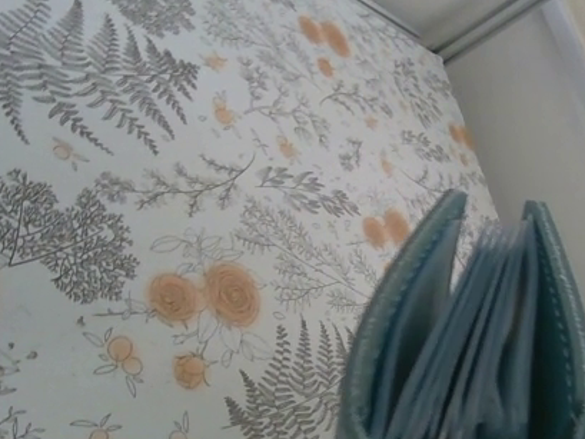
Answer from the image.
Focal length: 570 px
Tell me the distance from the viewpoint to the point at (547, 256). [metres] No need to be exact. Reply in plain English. The depth of the point at (547, 256) is 0.08 m.
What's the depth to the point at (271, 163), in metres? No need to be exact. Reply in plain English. Seen from the camera, the point at (271, 163) lies at a depth of 0.41 m.
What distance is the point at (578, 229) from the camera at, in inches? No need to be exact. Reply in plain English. The point at (578, 229) has a depth from the camera of 28 in.
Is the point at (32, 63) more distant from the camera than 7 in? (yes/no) yes
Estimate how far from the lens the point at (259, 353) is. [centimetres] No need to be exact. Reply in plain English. Measured from the camera, the point at (259, 353) is 33 cm away.
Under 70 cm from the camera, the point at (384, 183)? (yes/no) yes
